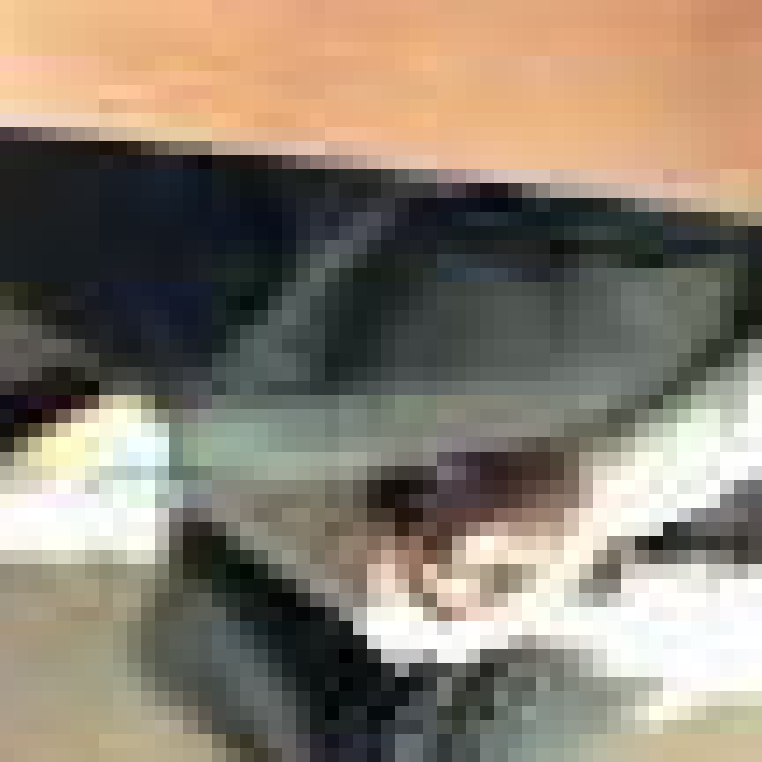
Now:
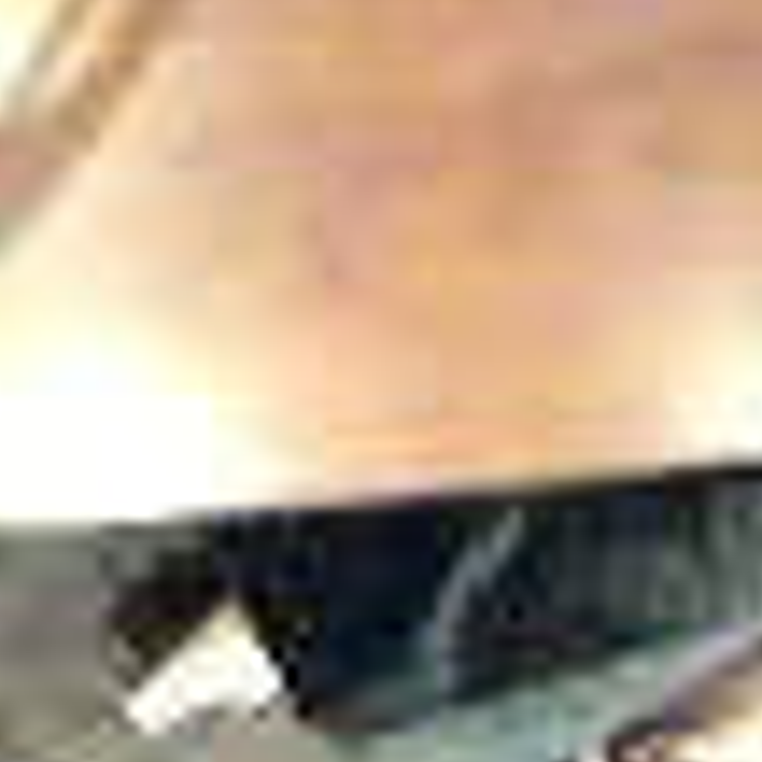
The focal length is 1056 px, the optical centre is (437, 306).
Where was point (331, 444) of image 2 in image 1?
[187, 70]
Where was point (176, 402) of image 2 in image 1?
out of view
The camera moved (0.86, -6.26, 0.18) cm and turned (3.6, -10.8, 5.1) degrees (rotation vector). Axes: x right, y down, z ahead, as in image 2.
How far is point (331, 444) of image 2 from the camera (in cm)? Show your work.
Same point in image 1: (187, 70)
Lens distortion: small
With the camera's turn undone = (187, 70) rotated by (-3.6, 10.8, -5.1) degrees = (376, 158)
Disparity in y = 158 - 444 = -286 px
Pixels from centre = 158 - 306 = -148 px
Depth = (focal length · move down - pixels from centre · move ahead) / disparity = (1056 · (-6.26) - (-148) · 0.18) / (-286) = (-6610.56 - (-26.64)) / (-286) = -6583.92 / (-286) = 23.0 cm
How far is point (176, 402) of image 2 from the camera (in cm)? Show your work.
Same point in image 1: out of view, so can't triangulate
Estimated depth ≈ 21.6 cm
